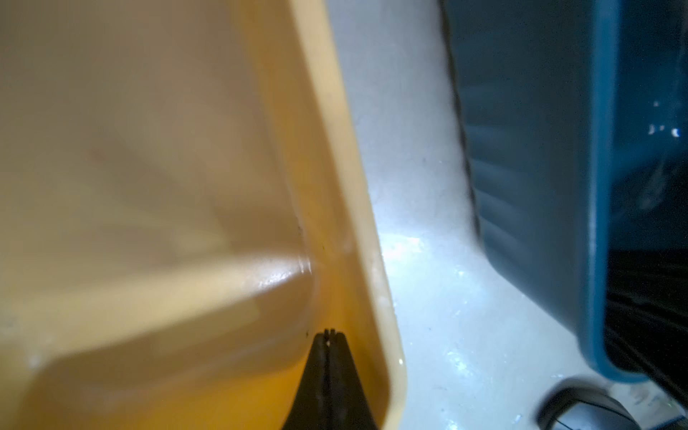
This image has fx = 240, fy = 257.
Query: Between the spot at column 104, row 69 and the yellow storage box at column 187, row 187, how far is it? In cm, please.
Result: around 4.4 centimeters
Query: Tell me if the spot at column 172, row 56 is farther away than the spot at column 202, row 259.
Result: nope
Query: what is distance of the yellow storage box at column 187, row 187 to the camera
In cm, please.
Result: around 10.0 centimeters
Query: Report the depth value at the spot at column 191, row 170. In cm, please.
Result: around 9.8 centimeters
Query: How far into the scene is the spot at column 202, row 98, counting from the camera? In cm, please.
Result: around 9.1 centimeters
